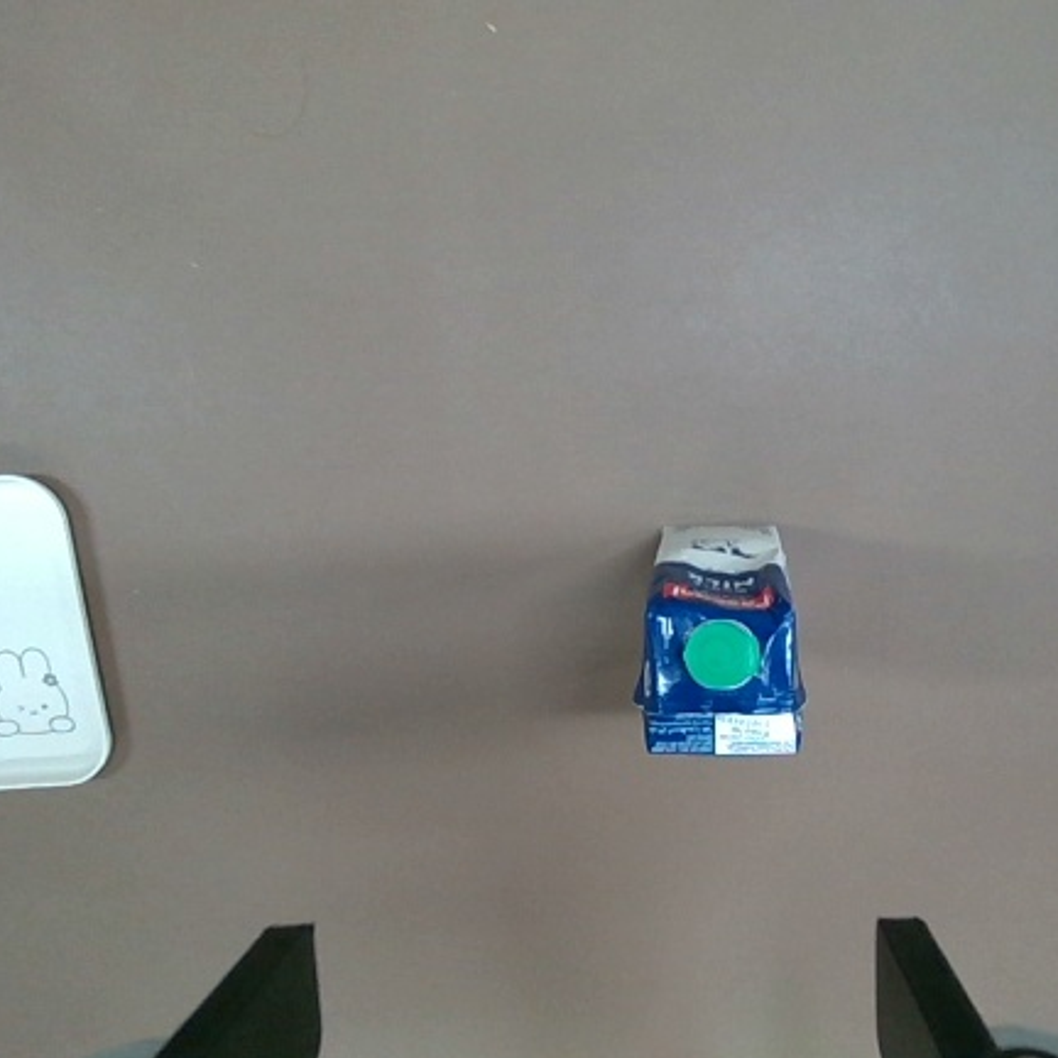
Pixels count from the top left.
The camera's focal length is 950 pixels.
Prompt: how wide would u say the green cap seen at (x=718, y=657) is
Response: I'd estimate 3.5 centimeters.

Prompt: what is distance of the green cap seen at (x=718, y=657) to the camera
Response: Looks like 43.5 centimeters.

